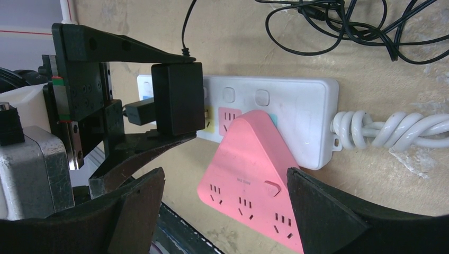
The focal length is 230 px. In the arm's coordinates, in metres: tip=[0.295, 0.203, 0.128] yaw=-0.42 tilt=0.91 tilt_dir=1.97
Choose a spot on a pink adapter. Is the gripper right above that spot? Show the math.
Pink adapter: pixel (249, 153)
Where the gripper would land: (281, 146)
Offset right in the picture ≈ -0.023 m
Offset up in the picture ≈ -0.009 m
Picture right, in the arm's axes = (cos(yaw), sin(yaw)) = (cos(-0.42), sin(-0.42)) = (0.913, -0.408)
Picture up, in the arm's axes = (-sin(yaw), cos(yaw)) = (0.408, 0.913)
Move = offset right × picture right + offset up × picture up = -0.023 × (0.913, -0.408) + (-0.009) × (0.408, 0.913) = (-0.025, 0.001) m
Goal = tip + move = (0.295, 0.203) + (-0.025, 0.001) = (0.270, 0.204) m
Length of the move = √((-0.025)² + 0.001²) = 0.025 m
Lined up (within 0.02 m)? 0.025 ≥ 0.02, so no
